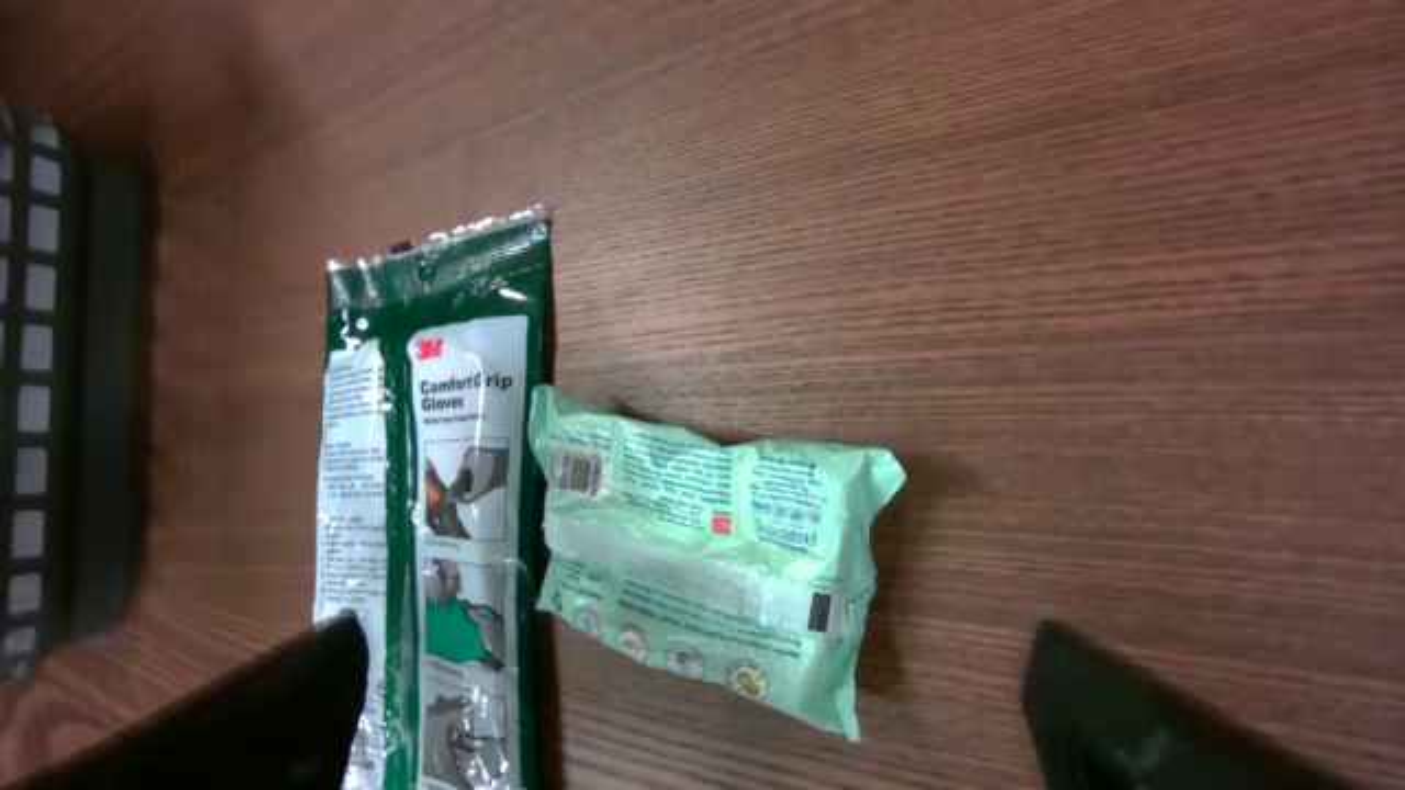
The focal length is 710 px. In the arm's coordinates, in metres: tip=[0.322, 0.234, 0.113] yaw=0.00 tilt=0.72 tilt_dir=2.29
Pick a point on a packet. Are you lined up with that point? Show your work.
Packet: pixel (710, 571)
Where the gripper would land if lowered straight down: (913, 553)
Gap right in the picture ≈ -0.052 m
Gap up in the picture ≈ -0.006 m
Picture right, in the arm's axes = (cos(yaw), sin(yaw)) = (cos(0.00), sin(0.00)) = (1.000, 0.000)
Picture up, in the arm's axes = (-sin(yaw), cos(yaw)) = (0.000, 1.000)
Move = gap right × picture right + gap up × picture up = -0.052 × (1.000, 0.000) + (-0.006) × (0.000, 1.000) = (-0.052, -0.006) m
Target = tip + move = (0.322, 0.234) + (-0.052, -0.006) = (0.270, 0.228) m
Length of the move = √((-0.052)² + (-0.006)²) = 0.052 m
Lined up (within 0.02 m)? 0.052 ≥ 0.02, so no
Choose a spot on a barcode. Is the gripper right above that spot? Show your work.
Barcode: pixel (578, 468)
Where the gripper would land if lowered straight down: (913, 553)
Gap right in the picture ≈ -0.101 m
Gap up in the picture ≈ 0.023 m
Picture right, in the arm's axes = (cos(yaw), sin(yaw)) = (cos(0.00), sin(0.00)) = (1.000, 0.000)
Picture up, in the arm's axes = (-sin(yaw), cos(yaw)) = (0.000, 1.000)
Move = gap right × picture right + gap up × picture up = -0.101 × (1.000, 0.000) + 0.023 × (0.000, 1.000) = (-0.101, 0.023) m
Target = tip + move = (0.322, 0.234) + (-0.101, 0.023) = (0.221, 0.257) m
Length of the move = √((-0.101)² + 0.023²) = 0.104 m
Lined up (within 0.02 m)? 0.104 ≥ 0.02, so no
